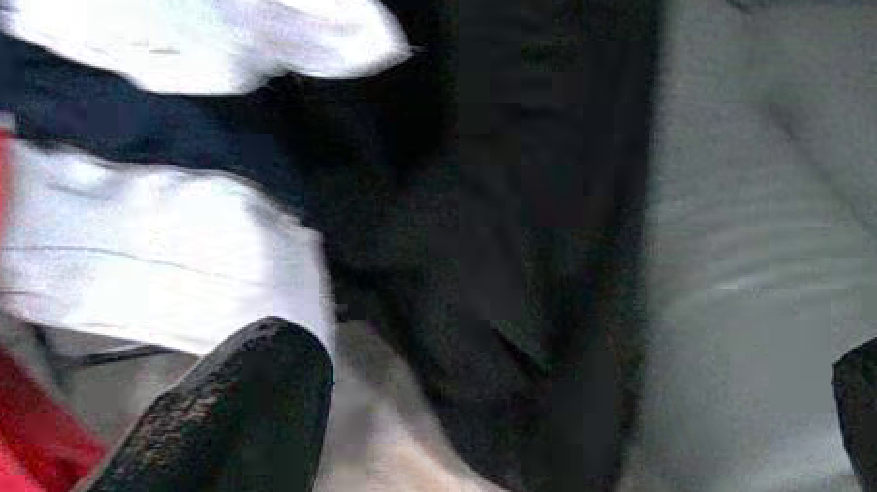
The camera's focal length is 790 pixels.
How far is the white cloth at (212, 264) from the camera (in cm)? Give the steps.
True span ≈ 16.6 cm
Edges: (3, 231), (328, 283)
Span in pixels = √((328 - 3)² + (283 - 231)²) = 329 px
Distance from the camera = focal length · true span / span in pixels = 790 · 16.6 / 329 = 39.9 cm
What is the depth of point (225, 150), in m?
0.361
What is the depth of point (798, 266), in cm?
59.8
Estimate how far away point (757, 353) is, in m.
0.537
